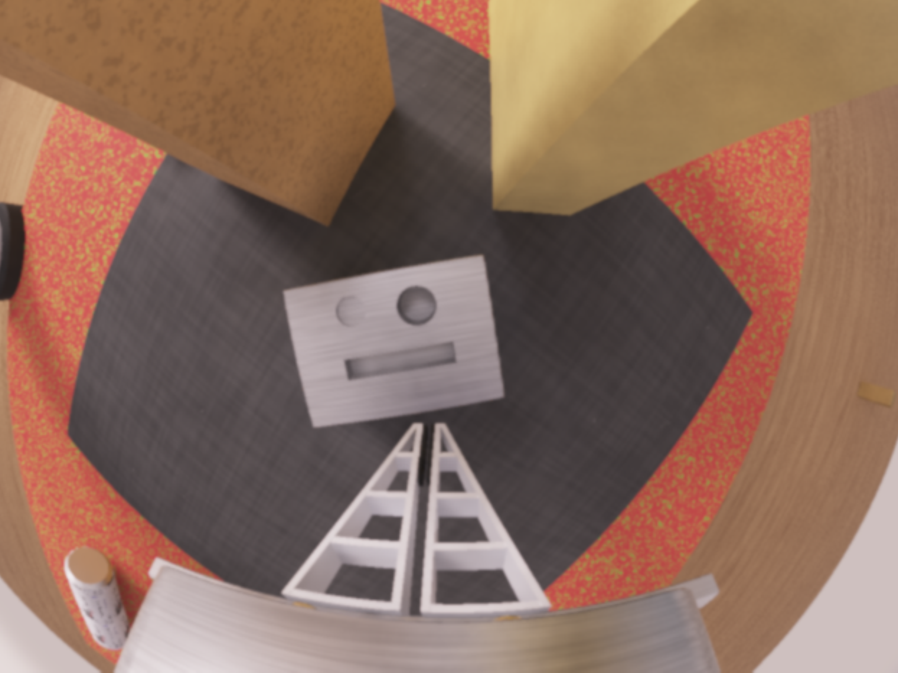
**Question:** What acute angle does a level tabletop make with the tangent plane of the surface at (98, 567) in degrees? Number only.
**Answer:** 89

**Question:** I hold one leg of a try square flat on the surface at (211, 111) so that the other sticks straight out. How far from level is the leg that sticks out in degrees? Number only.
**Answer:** 0

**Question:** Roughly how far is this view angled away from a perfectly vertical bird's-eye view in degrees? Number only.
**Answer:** 9

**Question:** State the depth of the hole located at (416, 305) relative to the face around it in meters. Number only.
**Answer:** 0.02

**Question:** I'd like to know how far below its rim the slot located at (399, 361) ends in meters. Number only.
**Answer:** 0.01

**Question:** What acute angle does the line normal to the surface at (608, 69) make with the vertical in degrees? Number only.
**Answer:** 90

